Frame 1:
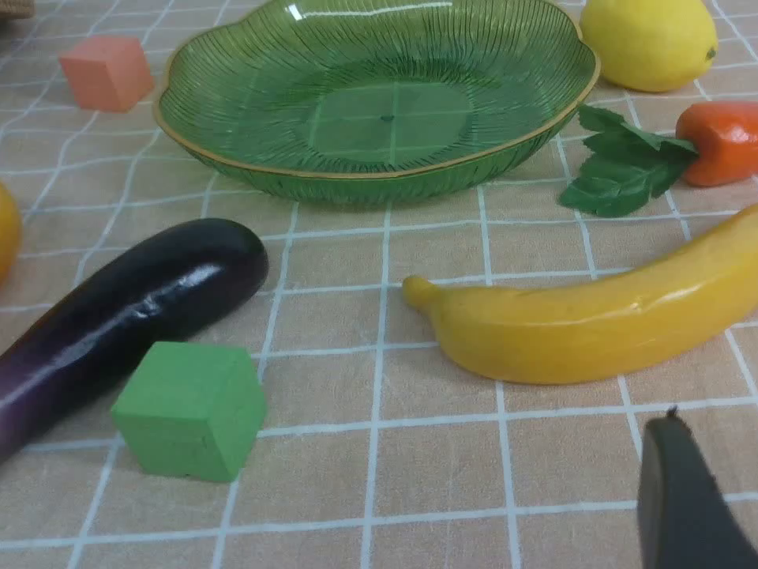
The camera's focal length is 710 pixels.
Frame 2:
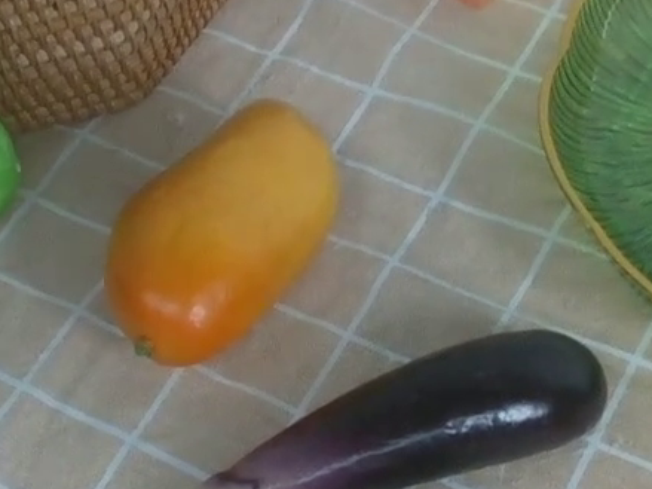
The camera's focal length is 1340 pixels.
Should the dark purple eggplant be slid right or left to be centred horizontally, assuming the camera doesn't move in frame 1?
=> right
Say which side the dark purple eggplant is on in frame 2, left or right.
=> right
